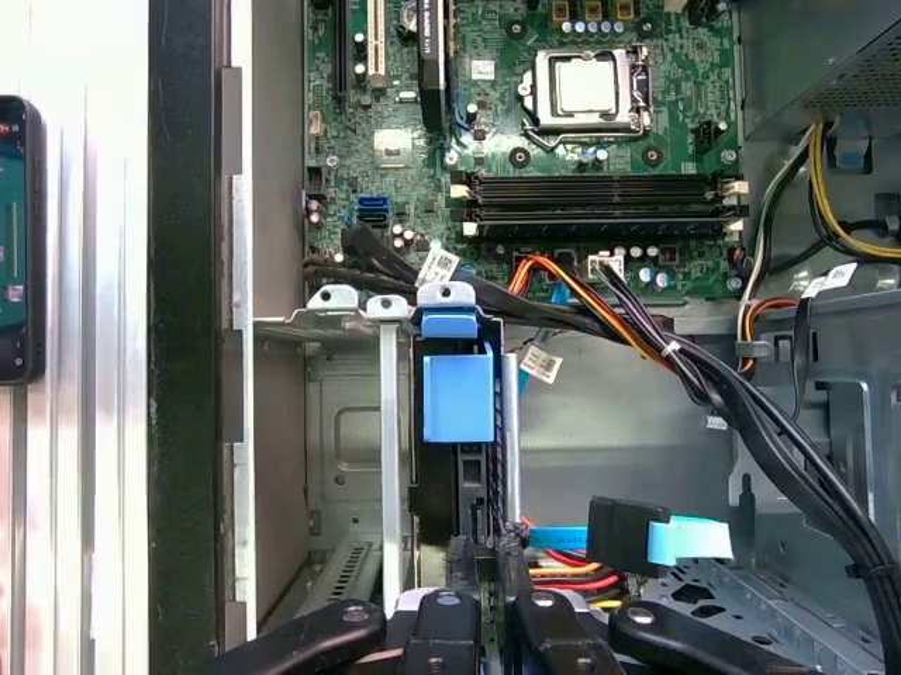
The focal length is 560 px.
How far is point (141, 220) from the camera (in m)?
0.326
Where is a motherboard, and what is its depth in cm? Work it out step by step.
Pixel: (493, 132)
Endpoints: (307, 150), (738, 150)
Size in the image = 738 - 307 = 431 px
Actual size ~ 24.4 cm
Depth = focal length * actual size / size in the image = 560 * 24.4 / 431 = 31.7 cm
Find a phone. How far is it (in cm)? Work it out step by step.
Pixel: (23, 218)
Endpoints: (23, 100), (23, 383)
Size in the image = 383 - 100 = 283 px
Actual size ~ 16.3 cm
Depth = focal length * actual size / size in the image = 560 * 16.3 / 283 = 32.3 cm
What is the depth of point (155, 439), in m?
0.150
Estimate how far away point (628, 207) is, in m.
0.309
